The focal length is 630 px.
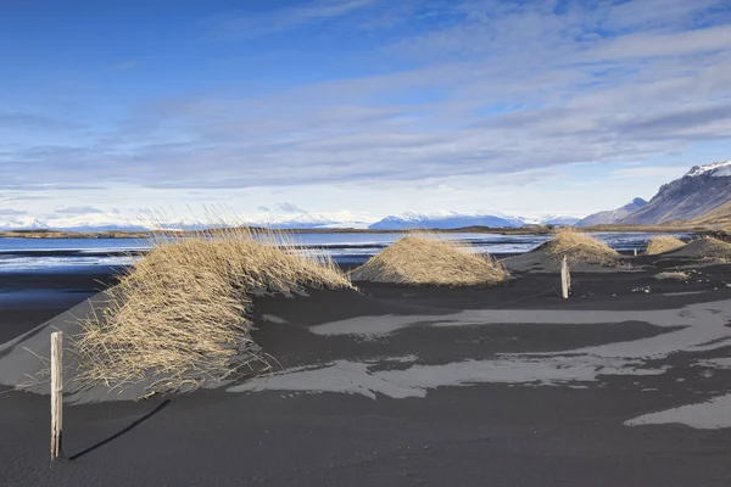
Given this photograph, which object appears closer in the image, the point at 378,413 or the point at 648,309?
the point at 378,413

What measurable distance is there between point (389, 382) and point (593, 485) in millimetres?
4110

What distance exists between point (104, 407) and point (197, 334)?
6.67 ft

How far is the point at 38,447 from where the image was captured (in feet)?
26.9

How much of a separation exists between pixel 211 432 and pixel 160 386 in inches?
70.5

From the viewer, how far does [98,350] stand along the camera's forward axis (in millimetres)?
10836

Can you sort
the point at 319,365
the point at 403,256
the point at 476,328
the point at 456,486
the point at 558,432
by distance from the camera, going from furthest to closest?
the point at 403,256 → the point at 476,328 → the point at 319,365 → the point at 558,432 → the point at 456,486

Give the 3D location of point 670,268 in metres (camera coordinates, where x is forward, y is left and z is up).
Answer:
(31.44, -15.29, -1.25)

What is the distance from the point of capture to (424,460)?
7527 mm

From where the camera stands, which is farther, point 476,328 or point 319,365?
point 476,328

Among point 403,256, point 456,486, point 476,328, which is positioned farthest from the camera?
point 403,256

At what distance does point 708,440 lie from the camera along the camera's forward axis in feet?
26.3

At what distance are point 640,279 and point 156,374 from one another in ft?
76.2

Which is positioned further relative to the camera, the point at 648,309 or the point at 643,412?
the point at 648,309

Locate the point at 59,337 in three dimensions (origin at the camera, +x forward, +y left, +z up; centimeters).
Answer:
(756, 369, -114)

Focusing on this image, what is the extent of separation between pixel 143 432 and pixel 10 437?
183 centimetres

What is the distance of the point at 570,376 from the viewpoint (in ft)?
34.7

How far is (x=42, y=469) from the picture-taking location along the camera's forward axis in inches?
295

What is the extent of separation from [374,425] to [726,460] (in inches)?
171

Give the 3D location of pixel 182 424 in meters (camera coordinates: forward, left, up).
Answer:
(8.83, 2.58, -2.55)

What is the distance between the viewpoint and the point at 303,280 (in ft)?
47.8

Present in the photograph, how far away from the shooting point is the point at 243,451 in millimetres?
7961

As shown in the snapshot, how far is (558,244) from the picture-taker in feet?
122
